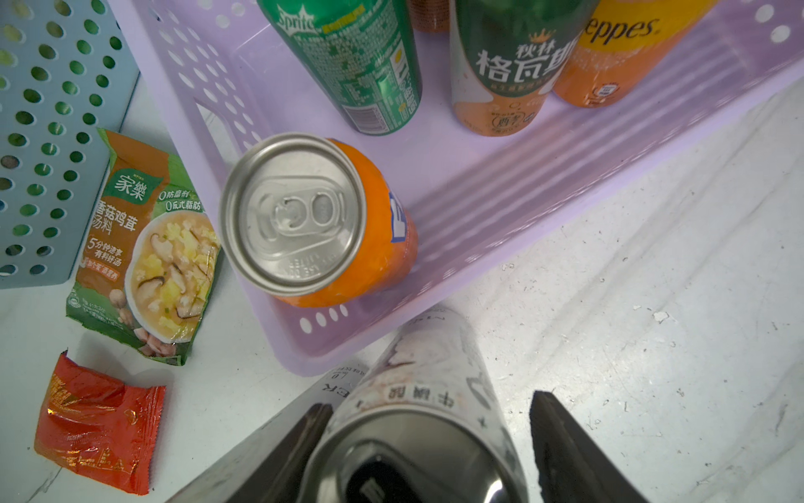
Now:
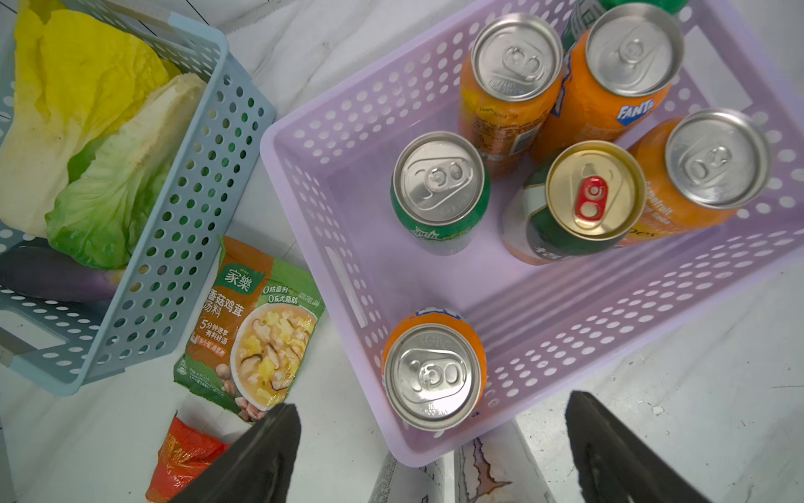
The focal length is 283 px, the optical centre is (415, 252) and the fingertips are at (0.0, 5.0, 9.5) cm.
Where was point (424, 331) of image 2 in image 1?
[280, 155]
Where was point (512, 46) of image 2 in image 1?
out of view
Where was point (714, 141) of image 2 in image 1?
out of view
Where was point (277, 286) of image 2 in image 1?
[176, 191]
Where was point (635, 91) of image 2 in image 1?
out of view
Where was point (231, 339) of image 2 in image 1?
[126, 259]
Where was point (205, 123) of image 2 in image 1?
out of view
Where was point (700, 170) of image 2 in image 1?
out of view
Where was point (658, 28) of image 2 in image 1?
out of view
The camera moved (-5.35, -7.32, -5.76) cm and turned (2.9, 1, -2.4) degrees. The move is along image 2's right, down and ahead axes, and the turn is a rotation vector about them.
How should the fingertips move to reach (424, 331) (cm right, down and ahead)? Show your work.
Match in image 1: (280, 155)
Lens distortion: small
Without the rotation = (280, 155) rotated by (-2.9, -1, 2.4) degrees = (280, 164)
Parallax in y = 164 - 331 = -167 px
Pixels from centre = 164 - 252 = -88 px
Depth = (focal length × move down - pixels from centre × move ahead) / parallax = (283 × (-7.32) - (-88) × (-5.76)) / (-167) = (-2071.56 - 506.88) / (-167) = -2578.44 / (-167) = 15.4 cm
Right of the camera ≈ 0.5 cm
Down from the camera ≈ 4.0 cm
From the fingertips = (right, down, depth) - fingertips = (0.5, 4.0, 15.4) - (0.0, 5.0, 9.5) = (0.5, -1.0, 5.9) cm
Between the fingers? no
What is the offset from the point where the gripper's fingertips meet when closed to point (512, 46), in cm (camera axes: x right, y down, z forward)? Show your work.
Match in image 1: out of view, so can't triangulate
Depth ≈ 17.0 cm
Right of the camera ≈ 5.8 cm
Down from the camera ≈ -11.6 cm
From the fingertips = (right, down, depth) - fingertips = (5.8, -11.6, 17.0) - (0.0, 5.0, 9.5) = (5.8, -16.6, 7.5) cm
Between the fingers? no
